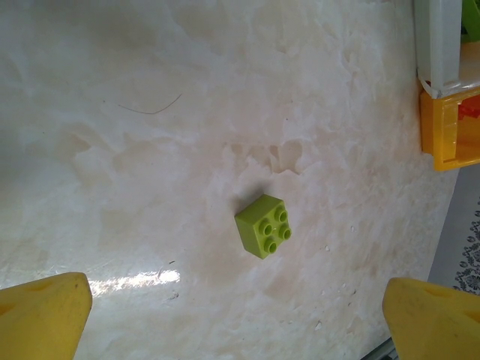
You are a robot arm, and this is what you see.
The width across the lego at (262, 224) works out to 3.8 centimeters.
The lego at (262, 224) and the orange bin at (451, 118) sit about 31.7 centimeters from each other.
